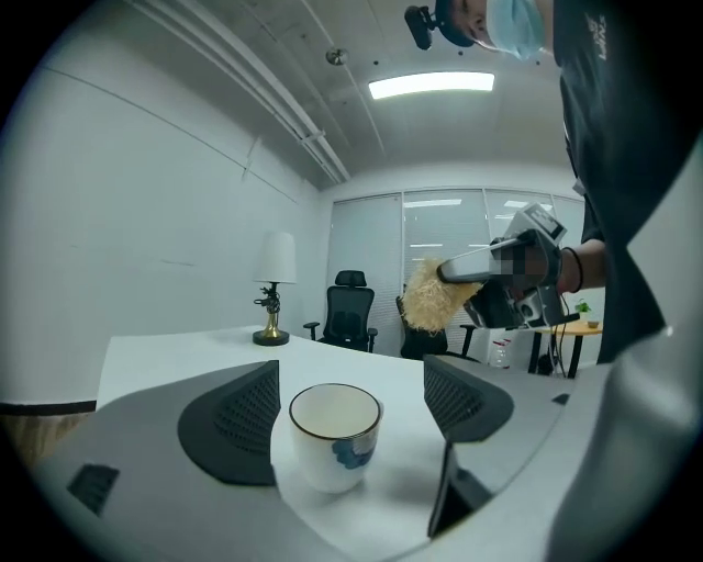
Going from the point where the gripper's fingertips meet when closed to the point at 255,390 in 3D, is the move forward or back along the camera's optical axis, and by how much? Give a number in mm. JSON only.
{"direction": "back", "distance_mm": 54}

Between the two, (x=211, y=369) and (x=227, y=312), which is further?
(x=227, y=312)

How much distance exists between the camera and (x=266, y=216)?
5.779 ft

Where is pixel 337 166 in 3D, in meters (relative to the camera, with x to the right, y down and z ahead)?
(-0.253, -1.709, 2.229)

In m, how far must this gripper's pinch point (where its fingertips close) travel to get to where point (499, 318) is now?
0.184

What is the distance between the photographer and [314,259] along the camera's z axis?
2.665 metres

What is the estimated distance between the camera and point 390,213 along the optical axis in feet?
7.426

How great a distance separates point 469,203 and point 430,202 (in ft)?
1.765

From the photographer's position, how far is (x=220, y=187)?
1199mm

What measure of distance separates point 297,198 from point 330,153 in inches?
31.27

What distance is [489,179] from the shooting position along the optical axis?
1.744 m

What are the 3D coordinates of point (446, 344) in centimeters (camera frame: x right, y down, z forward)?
(91.5, 65.2, 146.9)

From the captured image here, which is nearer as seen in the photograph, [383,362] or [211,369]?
[211,369]

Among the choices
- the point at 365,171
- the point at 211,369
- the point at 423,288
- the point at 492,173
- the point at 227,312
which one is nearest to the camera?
the point at 423,288

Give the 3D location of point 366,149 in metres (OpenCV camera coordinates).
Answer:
(0.212, -2.328, 2.545)

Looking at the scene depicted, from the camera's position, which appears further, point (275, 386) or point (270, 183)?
point (270, 183)

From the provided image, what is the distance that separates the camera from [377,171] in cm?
241.4

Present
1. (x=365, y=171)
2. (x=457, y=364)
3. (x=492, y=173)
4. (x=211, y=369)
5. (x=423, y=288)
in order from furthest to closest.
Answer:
1. (x=365, y=171)
2. (x=492, y=173)
3. (x=211, y=369)
4. (x=423, y=288)
5. (x=457, y=364)

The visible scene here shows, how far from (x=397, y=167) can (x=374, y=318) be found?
2.347m

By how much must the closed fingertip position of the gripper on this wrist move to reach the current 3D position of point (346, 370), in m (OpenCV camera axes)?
(-0.027, 0.172, 0.266)

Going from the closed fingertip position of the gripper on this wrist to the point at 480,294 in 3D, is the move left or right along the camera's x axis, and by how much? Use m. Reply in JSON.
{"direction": "right", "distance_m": 0.145}

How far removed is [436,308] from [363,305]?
5.407 ft

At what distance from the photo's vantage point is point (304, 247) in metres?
2.435

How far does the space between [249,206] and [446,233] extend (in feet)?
7.710

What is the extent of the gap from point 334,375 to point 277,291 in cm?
184.3

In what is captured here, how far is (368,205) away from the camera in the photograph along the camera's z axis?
241.2 cm

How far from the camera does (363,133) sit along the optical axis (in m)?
2.402
